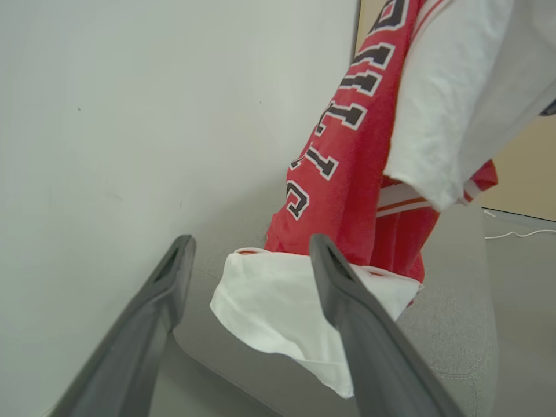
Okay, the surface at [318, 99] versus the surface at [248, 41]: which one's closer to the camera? The surface at [248, 41]
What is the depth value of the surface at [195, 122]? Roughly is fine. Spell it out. Sixty-seven centimetres
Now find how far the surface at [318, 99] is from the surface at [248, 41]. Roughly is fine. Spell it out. Fifty-seven centimetres
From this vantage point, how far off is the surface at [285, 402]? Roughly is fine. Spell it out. Forty-six centimetres
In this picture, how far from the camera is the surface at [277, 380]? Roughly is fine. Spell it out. Forty-five centimetres
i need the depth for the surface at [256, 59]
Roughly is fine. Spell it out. Eighty-two centimetres
